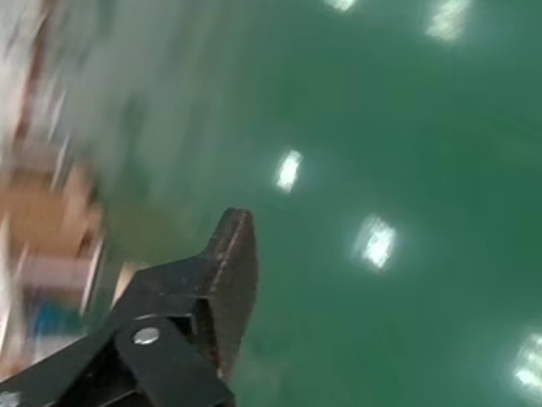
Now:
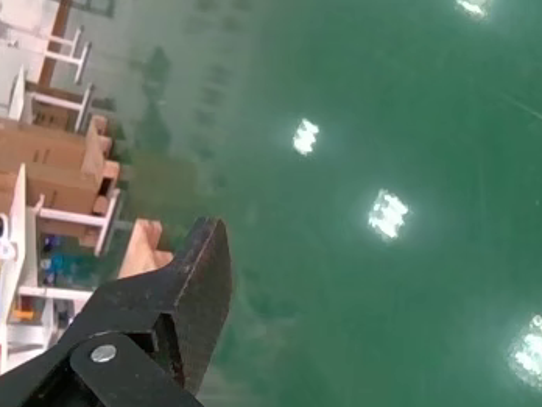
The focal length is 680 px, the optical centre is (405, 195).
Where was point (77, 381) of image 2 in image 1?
on the gripper
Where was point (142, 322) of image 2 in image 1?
on the gripper
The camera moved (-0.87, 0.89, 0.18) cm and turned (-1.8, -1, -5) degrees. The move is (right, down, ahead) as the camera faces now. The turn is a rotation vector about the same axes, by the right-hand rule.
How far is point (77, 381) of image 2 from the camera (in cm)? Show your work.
Same point in image 1: it moves with the camera, so can't triangulate
Depth ≈ 10.4 cm
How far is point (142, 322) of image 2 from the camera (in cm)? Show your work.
Same point in image 1: it moves with the camera, so can't triangulate
Depth ≈ 11.5 cm
